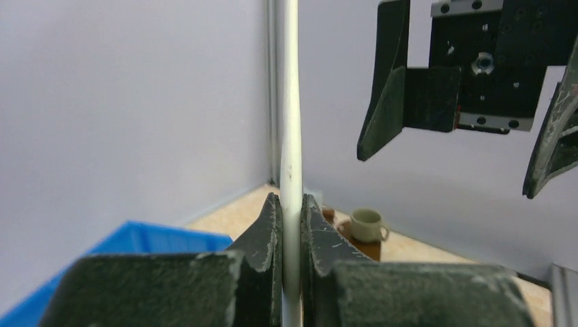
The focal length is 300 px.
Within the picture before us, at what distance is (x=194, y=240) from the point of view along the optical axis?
1.670ft

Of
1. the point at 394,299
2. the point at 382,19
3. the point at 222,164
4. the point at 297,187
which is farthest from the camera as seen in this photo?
the point at 222,164

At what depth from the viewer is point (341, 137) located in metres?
0.801

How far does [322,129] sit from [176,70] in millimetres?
400

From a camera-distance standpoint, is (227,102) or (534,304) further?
(227,102)

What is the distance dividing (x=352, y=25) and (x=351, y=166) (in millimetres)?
354

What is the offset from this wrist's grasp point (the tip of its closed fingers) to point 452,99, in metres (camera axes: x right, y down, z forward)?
(0.119, -0.067, 0.070)

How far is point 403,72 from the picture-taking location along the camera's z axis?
22.0cm

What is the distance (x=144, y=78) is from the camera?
595 mm

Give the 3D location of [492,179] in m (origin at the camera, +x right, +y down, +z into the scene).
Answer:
(0.414, 0.033, 0.609)

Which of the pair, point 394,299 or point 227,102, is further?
point 227,102

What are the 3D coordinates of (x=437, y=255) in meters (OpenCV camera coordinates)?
(0.305, 0.195, 0.623)

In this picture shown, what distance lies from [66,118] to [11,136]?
3.06 inches

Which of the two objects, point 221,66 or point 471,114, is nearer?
point 471,114

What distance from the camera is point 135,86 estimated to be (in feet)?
1.923

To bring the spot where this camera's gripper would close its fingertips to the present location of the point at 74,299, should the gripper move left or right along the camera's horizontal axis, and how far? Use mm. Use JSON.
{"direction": "left", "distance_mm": 23}

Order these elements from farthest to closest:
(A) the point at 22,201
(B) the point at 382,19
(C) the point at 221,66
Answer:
(C) the point at 221,66 → (A) the point at 22,201 → (B) the point at 382,19

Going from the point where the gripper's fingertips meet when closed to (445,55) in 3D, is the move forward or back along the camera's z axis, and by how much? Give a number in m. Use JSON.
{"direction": "forward", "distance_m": 0.075}

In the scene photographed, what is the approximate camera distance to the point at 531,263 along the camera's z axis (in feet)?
1.999

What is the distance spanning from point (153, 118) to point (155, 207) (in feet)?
0.676

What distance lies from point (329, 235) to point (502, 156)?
0.642 metres

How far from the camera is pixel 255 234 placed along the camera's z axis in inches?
3.71

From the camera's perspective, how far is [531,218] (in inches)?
23.08

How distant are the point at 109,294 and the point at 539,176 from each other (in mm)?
174

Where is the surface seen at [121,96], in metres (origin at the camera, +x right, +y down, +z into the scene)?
(-0.336, -0.131, 0.570)

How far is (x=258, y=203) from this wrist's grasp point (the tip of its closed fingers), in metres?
0.690

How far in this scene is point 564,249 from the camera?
0.569 meters
